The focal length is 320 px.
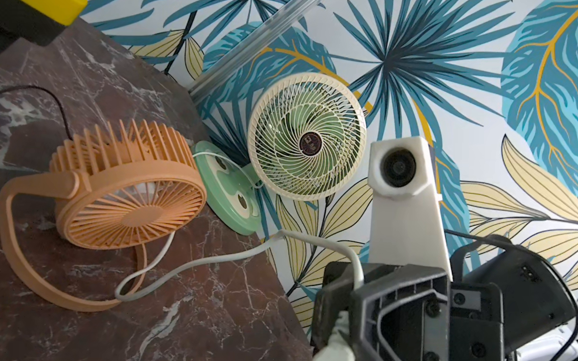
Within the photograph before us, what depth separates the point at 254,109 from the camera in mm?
607

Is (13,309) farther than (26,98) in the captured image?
No

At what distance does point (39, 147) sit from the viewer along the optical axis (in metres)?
0.377

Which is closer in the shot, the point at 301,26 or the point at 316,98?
the point at 316,98

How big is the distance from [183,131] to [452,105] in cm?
59.6

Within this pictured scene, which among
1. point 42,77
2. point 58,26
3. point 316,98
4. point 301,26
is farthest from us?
point 301,26

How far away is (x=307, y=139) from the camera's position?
0.621 m

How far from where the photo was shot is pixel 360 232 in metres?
0.737

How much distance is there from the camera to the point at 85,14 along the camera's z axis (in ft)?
2.133

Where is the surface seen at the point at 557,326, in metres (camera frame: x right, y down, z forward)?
(0.172, 0.087, 0.188)

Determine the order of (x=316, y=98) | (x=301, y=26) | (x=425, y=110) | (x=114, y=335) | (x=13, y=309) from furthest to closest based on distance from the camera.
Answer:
(x=301, y=26) → (x=425, y=110) → (x=316, y=98) → (x=114, y=335) → (x=13, y=309)

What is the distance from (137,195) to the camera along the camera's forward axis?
306 mm

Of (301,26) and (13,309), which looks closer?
(13,309)

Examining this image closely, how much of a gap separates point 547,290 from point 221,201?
0.530 metres

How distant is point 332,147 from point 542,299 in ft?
1.562

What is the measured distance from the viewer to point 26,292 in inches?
11.05

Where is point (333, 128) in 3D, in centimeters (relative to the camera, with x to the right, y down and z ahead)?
(9.0, -9.4, 63.2)

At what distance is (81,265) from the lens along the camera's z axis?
33.7 cm

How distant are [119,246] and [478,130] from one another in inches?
27.43

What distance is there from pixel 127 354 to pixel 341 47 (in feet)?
2.475

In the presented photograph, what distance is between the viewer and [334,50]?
32.81 inches

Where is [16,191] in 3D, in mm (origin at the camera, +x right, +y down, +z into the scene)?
(-232, 10, 296)

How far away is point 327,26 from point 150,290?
73.1cm
